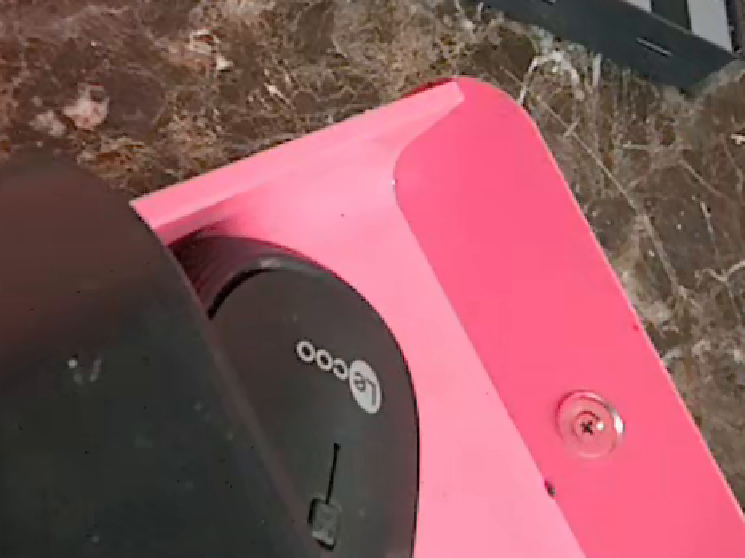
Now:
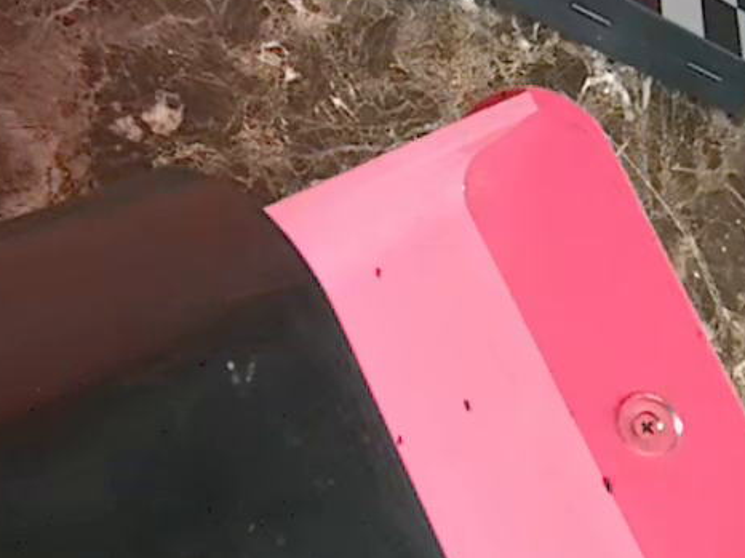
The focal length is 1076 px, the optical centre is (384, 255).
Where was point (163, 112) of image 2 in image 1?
[87, 106]
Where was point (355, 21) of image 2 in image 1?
[290, 6]
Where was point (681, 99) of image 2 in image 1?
[632, 76]
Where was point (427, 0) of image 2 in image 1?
out of view
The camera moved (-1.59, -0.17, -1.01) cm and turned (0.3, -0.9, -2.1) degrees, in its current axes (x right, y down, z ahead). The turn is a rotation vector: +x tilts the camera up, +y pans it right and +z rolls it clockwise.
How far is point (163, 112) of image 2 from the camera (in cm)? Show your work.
Match in image 1: (87, 106)
Lens distortion: small, but non-square pixels can throw off triangulation
Estimated depth ≈ 36.7 cm
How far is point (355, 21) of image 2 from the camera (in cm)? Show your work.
Match in image 1: (290, 6)
Lens distortion: small, but non-square pixels can throw off triangulation
Estimated depth ≈ 43.0 cm
